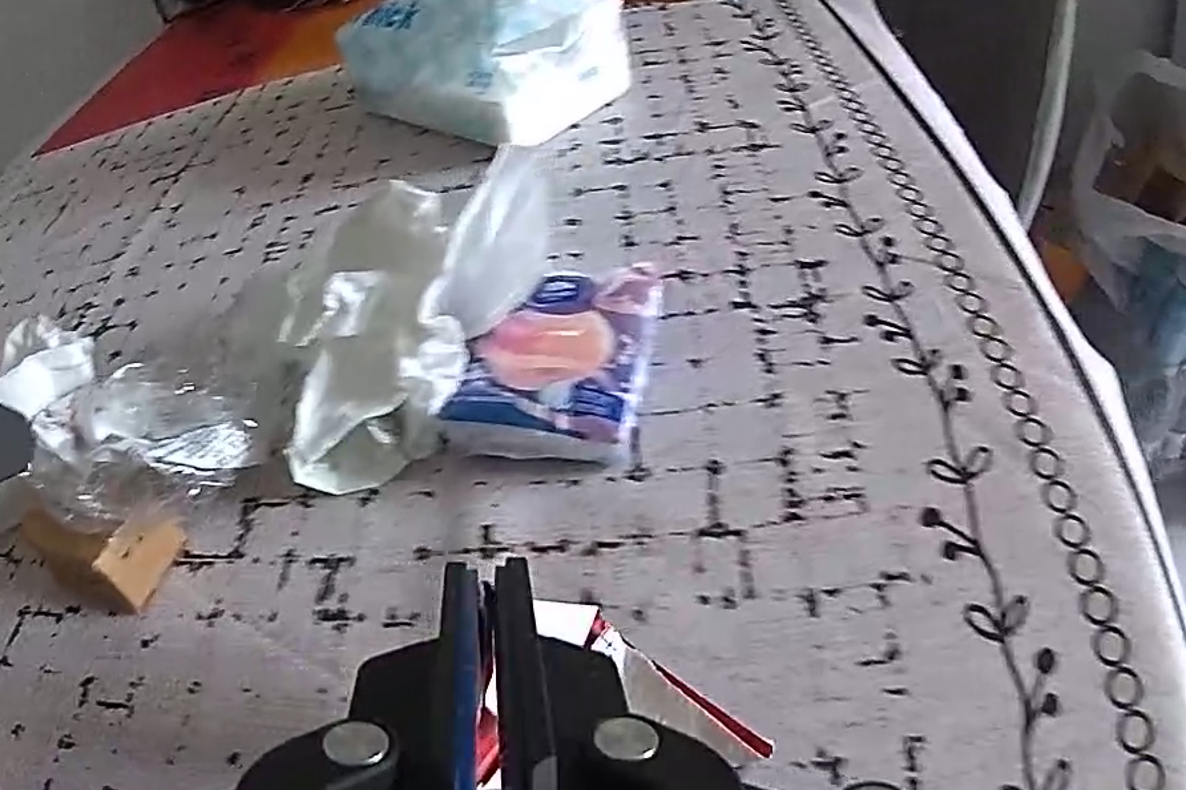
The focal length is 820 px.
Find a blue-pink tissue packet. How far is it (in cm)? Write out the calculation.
Position in the image: (552, 381)
Edge pixels: (469, 354), (650, 365)
Span in pixels = √((650 - 469)² + (365 - 354)²) = 181 px
Real span ≈ 5.3 cm
Distance = focal length · real span / span in pixels = 820 · 5.3 / 181 = 24.0 cm
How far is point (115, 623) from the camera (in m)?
0.23
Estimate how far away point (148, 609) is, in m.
0.23
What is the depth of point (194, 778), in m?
0.19
